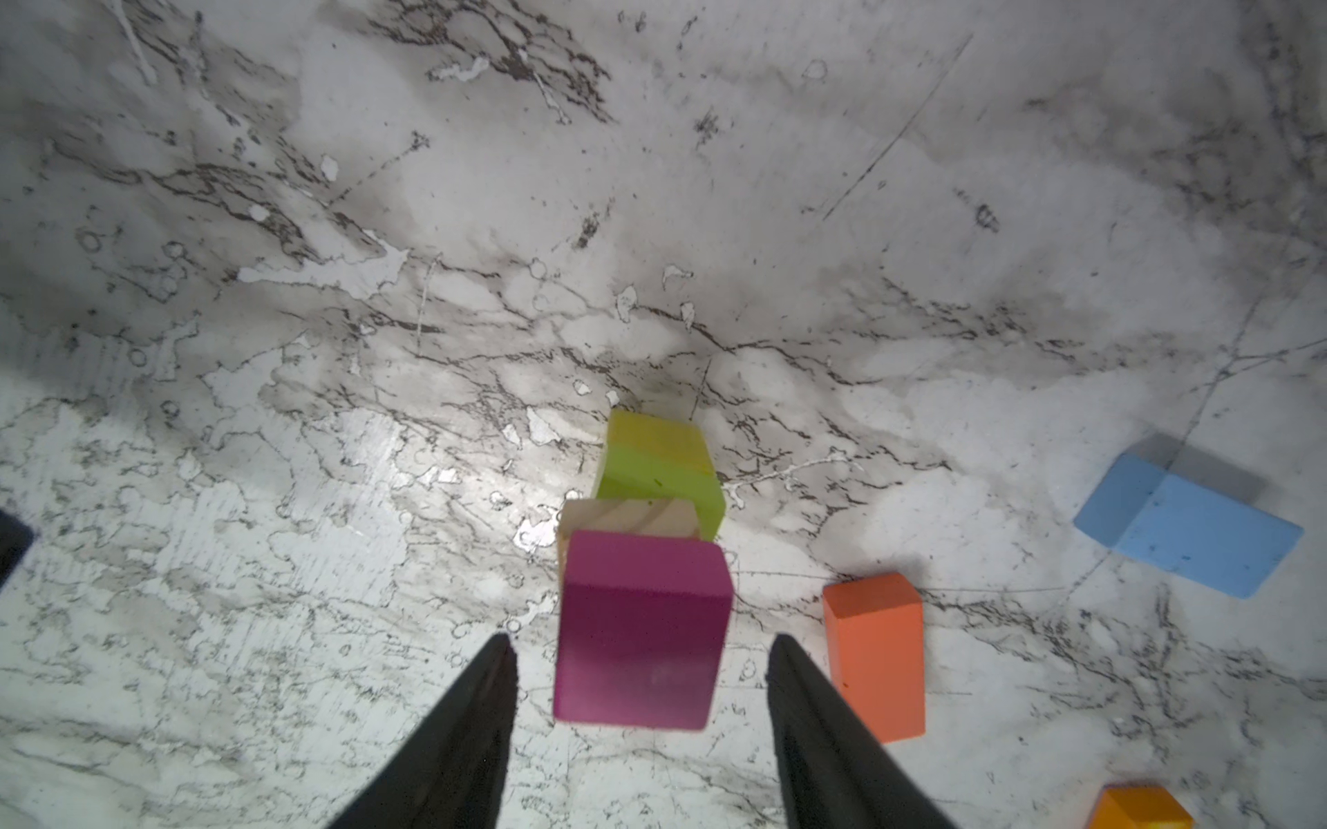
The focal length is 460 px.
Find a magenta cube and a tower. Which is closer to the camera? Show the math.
Magenta cube: at (641, 640), depth ≈ 8.0 cm
Tower: at (657, 474), depth ≈ 11.2 cm
Comparison: 8.0 < 11.2
Closer: magenta cube
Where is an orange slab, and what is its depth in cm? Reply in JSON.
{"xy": [876, 653], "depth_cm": 16.2}
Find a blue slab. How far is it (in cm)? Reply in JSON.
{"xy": [1184, 530], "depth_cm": 15.1}
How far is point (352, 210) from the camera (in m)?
0.13
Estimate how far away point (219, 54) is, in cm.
11.6
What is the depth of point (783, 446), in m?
0.15
